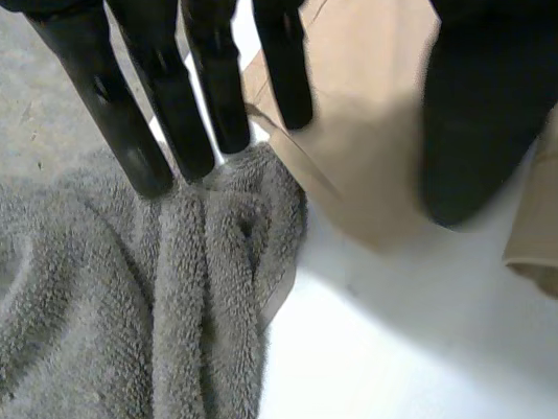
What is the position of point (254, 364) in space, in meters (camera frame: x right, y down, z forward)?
(-0.012, 0.073, 0.192)

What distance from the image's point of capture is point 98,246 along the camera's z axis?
0.211m

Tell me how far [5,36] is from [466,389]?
622mm

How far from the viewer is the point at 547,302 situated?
12.5 centimetres

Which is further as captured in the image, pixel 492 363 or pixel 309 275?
pixel 309 275

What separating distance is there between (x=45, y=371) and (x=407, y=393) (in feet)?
0.535

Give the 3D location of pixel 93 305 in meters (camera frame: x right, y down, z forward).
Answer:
(-0.089, 0.046, 0.195)

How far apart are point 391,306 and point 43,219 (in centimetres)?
17.7

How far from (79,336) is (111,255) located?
42 mm

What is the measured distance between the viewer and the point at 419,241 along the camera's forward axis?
165mm

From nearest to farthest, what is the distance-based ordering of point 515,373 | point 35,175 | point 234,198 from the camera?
point 515,373 → point 234,198 → point 35,175

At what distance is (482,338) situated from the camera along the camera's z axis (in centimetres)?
13.1

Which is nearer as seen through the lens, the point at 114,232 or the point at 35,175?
the point at 114,232

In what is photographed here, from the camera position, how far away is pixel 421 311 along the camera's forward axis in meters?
0.150

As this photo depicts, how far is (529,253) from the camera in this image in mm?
113

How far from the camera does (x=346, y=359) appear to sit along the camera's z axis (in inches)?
6.44

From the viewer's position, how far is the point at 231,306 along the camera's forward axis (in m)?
0.201

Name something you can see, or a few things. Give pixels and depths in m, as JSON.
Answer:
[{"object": "grey terry towel", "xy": [100, 321], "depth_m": 0.191}]
